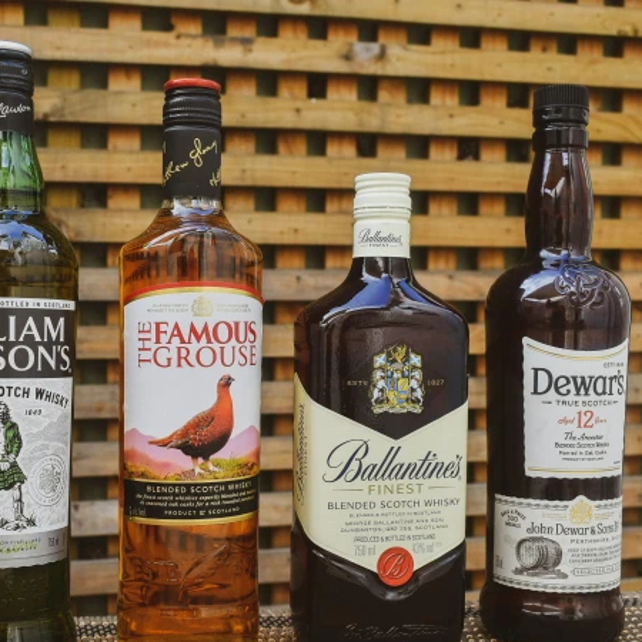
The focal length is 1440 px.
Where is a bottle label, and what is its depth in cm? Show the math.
Position in the image: (0, 428)
Opposite edges: (0, 300), (0, 568)
Size in the image = 568 - 300 = 268 px
Physical size: about 13.1 cm
Distance = focal length * physical size / size in the image = 1440 * 13.1 / 268 = 70.4 cm
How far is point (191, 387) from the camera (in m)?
0.72
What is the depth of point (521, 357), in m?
0.76
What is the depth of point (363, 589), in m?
0.73
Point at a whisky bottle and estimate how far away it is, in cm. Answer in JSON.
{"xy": [0, 401], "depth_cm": 70.7}
